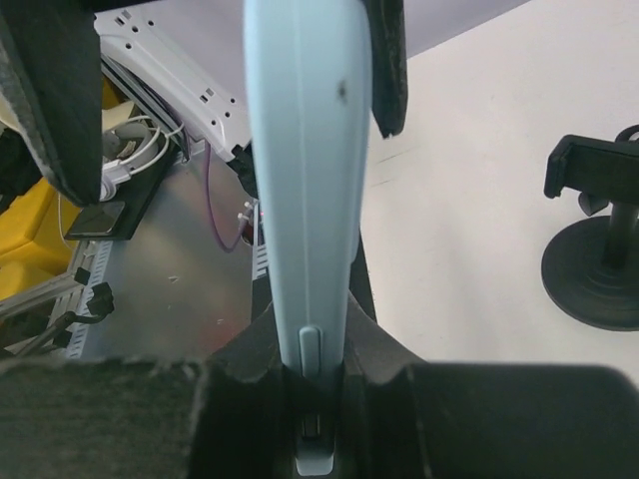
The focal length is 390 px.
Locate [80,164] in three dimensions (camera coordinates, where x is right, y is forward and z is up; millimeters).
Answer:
(-54, 86, 18)

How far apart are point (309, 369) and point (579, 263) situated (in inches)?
14.67

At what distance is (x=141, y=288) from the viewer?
0.655m

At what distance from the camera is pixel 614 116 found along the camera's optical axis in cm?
43.7

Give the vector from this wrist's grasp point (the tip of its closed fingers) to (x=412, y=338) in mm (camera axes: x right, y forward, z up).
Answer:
(98, 260, -81)

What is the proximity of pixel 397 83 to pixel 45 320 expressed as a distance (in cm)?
86.2

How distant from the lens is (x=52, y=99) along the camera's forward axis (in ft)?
0.265

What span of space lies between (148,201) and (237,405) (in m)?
0.814

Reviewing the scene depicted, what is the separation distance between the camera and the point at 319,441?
9.0 centimetres

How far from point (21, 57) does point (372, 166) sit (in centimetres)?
51.4

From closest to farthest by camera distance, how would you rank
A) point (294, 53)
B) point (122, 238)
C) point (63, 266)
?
point (294, 53) → point (122, 238) → point (63, 266)

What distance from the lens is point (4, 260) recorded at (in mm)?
2139

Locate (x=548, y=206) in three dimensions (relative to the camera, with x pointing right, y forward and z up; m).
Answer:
(0.246, 0.417, 0.042)

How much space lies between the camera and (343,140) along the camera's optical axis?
0.049 metres

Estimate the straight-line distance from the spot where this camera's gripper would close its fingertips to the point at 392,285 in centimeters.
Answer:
31.5

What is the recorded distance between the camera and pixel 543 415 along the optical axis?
31mm

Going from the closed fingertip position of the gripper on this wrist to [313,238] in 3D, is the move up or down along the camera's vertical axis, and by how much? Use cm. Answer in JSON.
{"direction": "up", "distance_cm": 1.9}

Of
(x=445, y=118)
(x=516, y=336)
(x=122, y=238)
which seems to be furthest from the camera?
(x=122, y=238)

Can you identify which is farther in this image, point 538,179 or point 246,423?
point 538,179

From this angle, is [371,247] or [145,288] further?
[145,288]

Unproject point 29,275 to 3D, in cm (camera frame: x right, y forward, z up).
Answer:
(-154.3, 204.3, -16.5)

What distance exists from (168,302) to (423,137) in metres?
0.458

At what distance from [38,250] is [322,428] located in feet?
8.317

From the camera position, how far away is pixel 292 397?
0.265ft

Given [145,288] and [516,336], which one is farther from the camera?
[145,288]

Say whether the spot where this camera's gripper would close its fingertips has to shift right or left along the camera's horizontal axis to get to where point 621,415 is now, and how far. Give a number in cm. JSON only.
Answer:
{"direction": "right", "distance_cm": 2.6}

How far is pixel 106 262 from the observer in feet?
2.446
